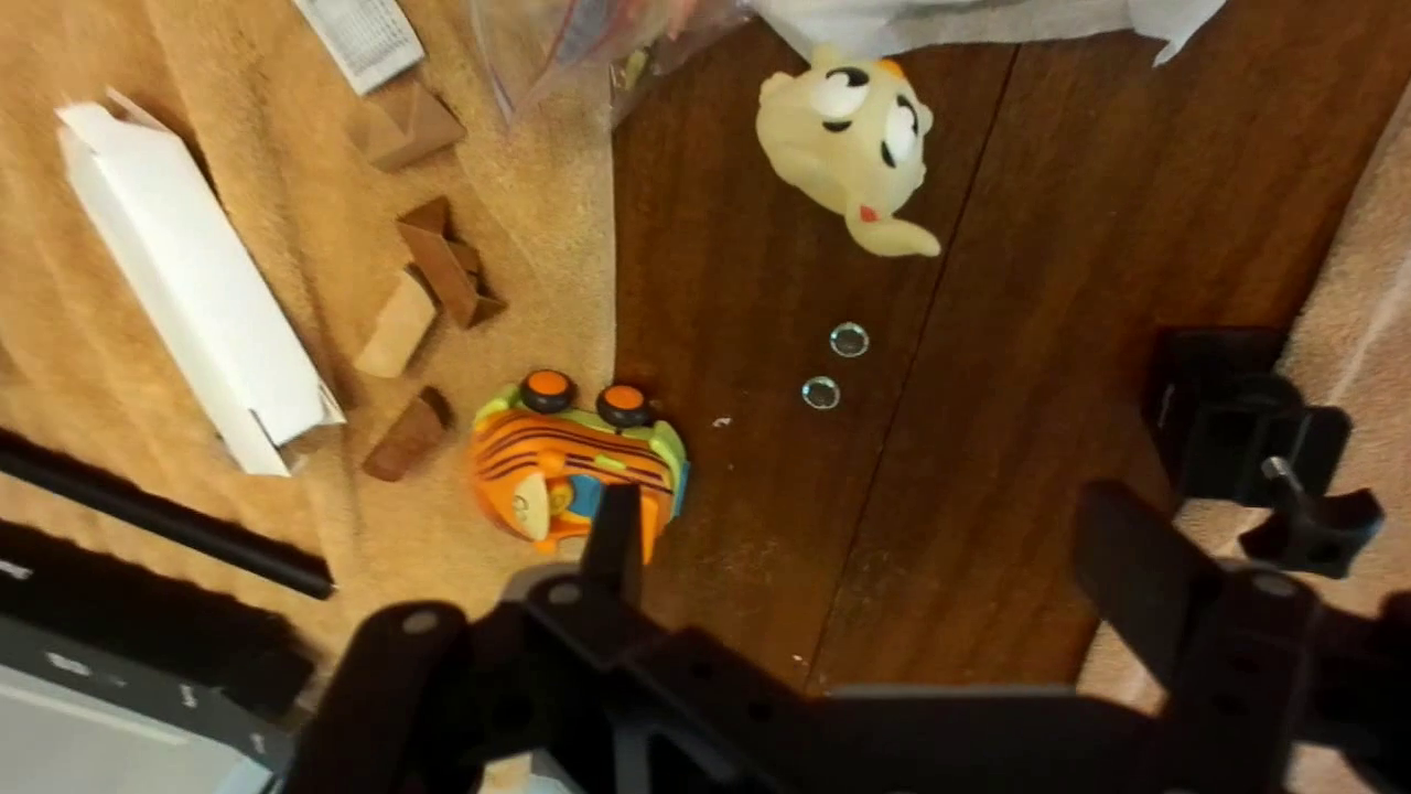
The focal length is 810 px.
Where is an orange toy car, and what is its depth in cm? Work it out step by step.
Pixel: (556, 450)
Opposite edges: (471, 445), (684, 489)
Size in the image = √((684 − 471)² + (489 − 445)²) = 217 px
Actual size ≈ 11.8 cm
Distance from the camera = focal length × actual size / size in the image = 810 × 11.8 / 217 = 44.0 cm
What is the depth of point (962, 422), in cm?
41.9
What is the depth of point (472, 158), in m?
0.372
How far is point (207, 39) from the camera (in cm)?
36.2
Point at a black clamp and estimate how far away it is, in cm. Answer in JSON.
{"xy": [1251, 444], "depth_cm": 32.5}
